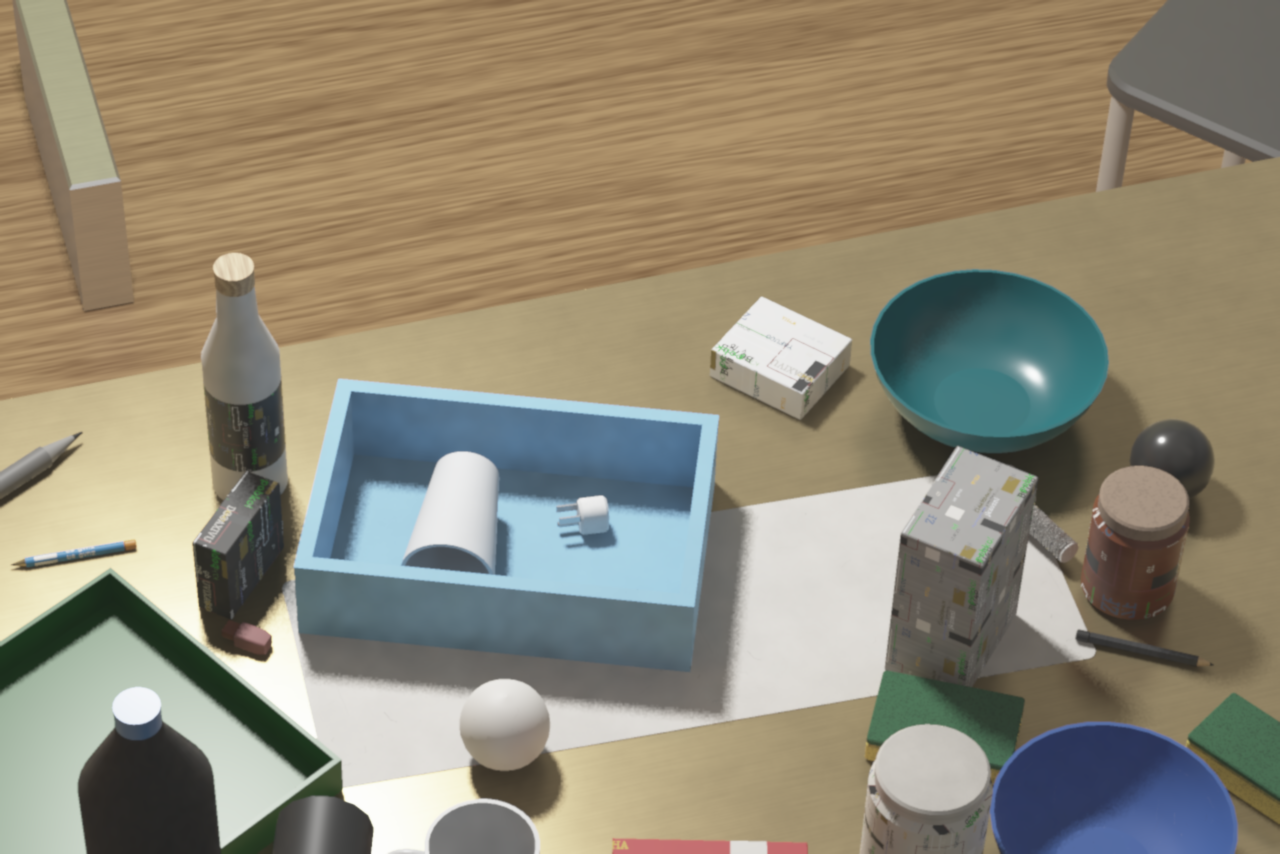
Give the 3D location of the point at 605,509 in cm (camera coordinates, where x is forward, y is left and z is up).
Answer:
(272.8, 2.7, -6.4)

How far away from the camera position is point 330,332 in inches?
166.23

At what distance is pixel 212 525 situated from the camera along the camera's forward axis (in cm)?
264.5

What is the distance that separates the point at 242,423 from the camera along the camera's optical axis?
2.693 meters

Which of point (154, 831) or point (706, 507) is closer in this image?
point (154, 831)

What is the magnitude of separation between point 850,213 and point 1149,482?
1.766 metres

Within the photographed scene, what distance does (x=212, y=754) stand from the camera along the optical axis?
8.477ft

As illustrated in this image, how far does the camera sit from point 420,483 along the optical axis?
2.779 meters

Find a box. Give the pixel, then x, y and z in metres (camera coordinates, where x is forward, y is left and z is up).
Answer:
[960, 569], at (2.544, -0.232, -0.103)

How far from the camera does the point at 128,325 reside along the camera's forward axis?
13.849 ft

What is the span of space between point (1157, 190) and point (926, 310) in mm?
294

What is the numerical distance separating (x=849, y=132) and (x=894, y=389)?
170.3cm

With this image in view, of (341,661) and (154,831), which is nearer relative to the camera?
(154,831)

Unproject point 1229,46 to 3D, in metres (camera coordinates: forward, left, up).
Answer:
(3.922, -0.658, 0.425)

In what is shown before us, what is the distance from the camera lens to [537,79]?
14.956ft

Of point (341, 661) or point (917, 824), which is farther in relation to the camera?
point (341, 661)

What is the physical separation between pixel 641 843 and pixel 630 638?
0.231m

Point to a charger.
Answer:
(587, 515)

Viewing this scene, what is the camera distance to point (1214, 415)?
2860 millimetres
